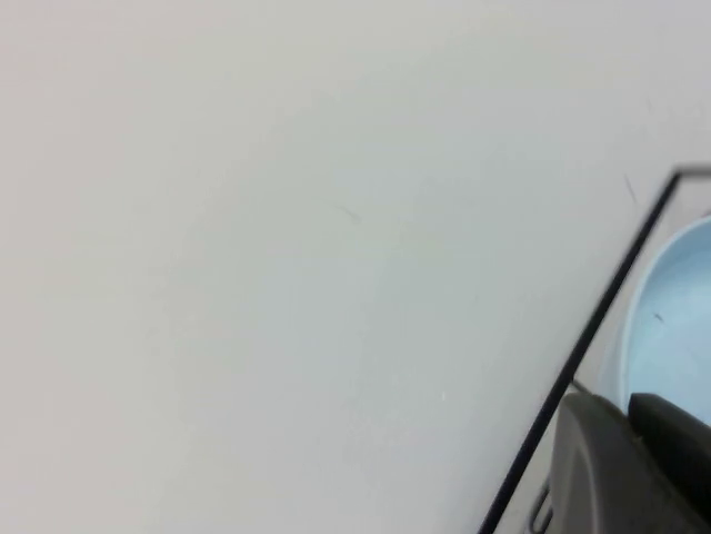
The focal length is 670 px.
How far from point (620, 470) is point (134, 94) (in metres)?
0.325

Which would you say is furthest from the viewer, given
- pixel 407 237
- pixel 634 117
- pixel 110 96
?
pixel 634 117

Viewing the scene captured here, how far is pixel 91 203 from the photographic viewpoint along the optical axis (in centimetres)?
34.5

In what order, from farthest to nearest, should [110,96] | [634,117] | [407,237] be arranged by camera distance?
1. [634,117]
2. [407,237]
3. [110,96]

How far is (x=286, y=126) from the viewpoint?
1.272 feet

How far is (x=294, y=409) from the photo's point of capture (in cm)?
40.7

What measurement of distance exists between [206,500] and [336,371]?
10.6 cm

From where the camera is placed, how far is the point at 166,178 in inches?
14.17

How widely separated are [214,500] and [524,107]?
0.326 metres

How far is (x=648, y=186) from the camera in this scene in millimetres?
534

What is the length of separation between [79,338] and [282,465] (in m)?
0.141

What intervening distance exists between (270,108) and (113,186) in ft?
0.318

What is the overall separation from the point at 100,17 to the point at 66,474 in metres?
0.234

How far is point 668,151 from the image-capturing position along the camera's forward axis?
1.771 ft

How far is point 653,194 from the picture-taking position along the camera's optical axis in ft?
1.762

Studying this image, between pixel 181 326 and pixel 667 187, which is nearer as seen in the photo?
pixel 181 326

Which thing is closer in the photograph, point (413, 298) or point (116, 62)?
point (116, 62)

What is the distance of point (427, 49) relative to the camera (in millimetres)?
426

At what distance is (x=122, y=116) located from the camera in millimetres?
348

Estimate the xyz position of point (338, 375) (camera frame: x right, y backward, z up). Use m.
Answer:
(-0.009, -0.419, -0.062)

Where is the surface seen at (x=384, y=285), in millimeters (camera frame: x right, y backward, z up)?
(21, -429, -6)

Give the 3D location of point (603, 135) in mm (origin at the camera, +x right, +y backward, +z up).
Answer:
(188, -506, 106)

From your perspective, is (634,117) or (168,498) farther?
(634,117)
